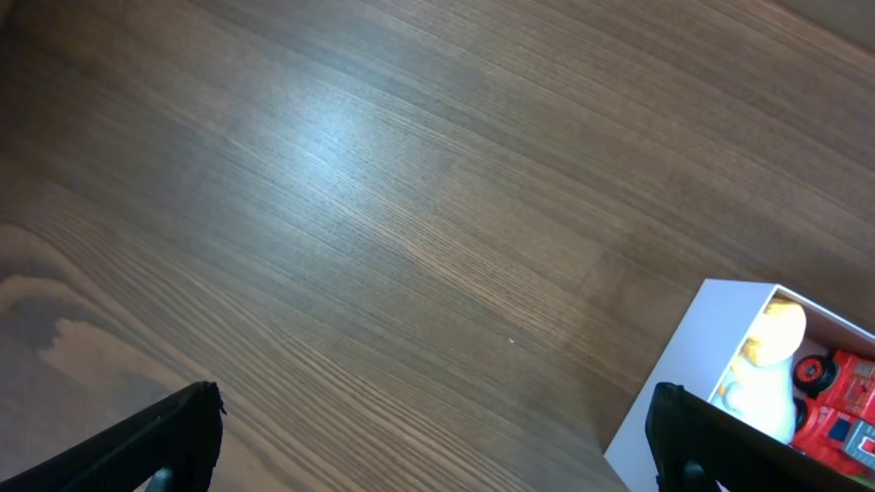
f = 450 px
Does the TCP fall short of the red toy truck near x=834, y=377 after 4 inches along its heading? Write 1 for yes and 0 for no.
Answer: 1
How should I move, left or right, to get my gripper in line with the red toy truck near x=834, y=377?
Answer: Right
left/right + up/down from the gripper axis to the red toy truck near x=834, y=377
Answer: 13.0 inches to the right, then 7.4 inches down
